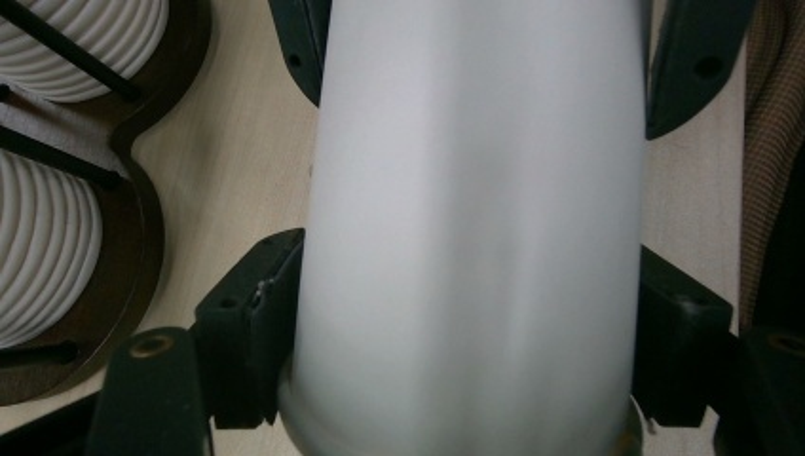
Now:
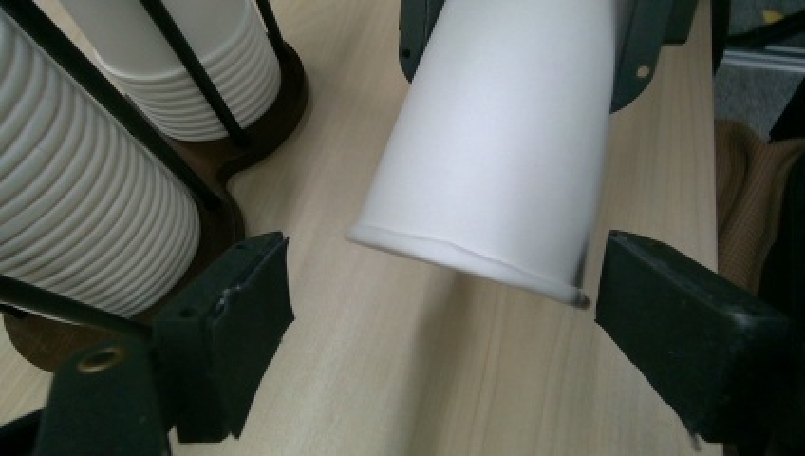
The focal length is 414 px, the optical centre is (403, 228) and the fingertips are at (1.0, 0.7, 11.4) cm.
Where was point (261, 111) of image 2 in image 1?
[147, 51]
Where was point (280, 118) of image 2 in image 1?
[176, 55]
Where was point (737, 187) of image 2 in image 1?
[770, 62]
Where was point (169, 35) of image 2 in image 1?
out of view
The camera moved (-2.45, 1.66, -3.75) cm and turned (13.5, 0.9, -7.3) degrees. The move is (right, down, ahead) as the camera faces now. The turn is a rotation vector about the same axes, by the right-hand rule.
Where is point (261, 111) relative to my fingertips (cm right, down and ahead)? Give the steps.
Same point in image 1: (147, 51)
Lens distortion: small
Corrected for the turn = (147, 51) rotated by (-13.5, -0.9, 7.3) degrees = (175, 128)
Parallax in x = 175 − 261 = -86 px
Pixels from centre = 175 − 403 = -228 px
Depth = (focal length × move right − pixels from centre × move ahead) ÷ parallax = (414 × (-2.45) − (-228) × (-3.75)) ÷ (-86) = (-1014.3 − 855) ÷ (-86) = -1869.3 ÷ (-86) = 21.7 cm
Right of the camera = (x − centre x) × depth ÷ focal length = (261 − 403) × 21.7 ÷ 414 = -7.4 cm
Down from the camera = (y − centre y) × depth ÷ focal length = (111 − 228) × 21.7 ÷ 414 = -6.1 cm
Offset = (right, down, depth) − fingertips = (-7.4, -6.1, 21.7) − (1.0, 0.7, 11.4) = (-8.4, -6.8, 10.3) cm
Is that point where the fingertips would close? no
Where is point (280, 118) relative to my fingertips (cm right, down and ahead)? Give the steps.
Same point in image 1: (176, 55)
Lens distortion: small
Corrected for the turn = (176, 55) rotated by (-13.5, -0.9, 7.3) degrees = (201, 135)
Parallax in x = 201 − 280 = -79 px
Pixels from centre = 201 − 403 = -202 px
Depth = (focal length × move right − pixels from centre × move ahead) ÷ parallax = (414 × (-2.45) − (-202) × (-3.75)) ÷ (-79) = (-1014.3 − 757.5) ÷ (-79) = -1771.8 ÷ (-79) = 22.4 cm
Right of the camera = (x − centre x) × depth ÷ focal length = (280 − 403) × 22.4 ÷ 414 = -6.7 cm
Down from the camera = (y − centre y) × depth ÷ focal length = (118 − 228) × 22.4 ÷ 414 = -6.0 cm
Offset = (right, down, depth) − fingertips = (-6.7, -6.0, 22.4) − (1.0, 0.7, 11.4) = (-7.7, -6.7, 11.0) cm
Is that point where the fingertips would close? no
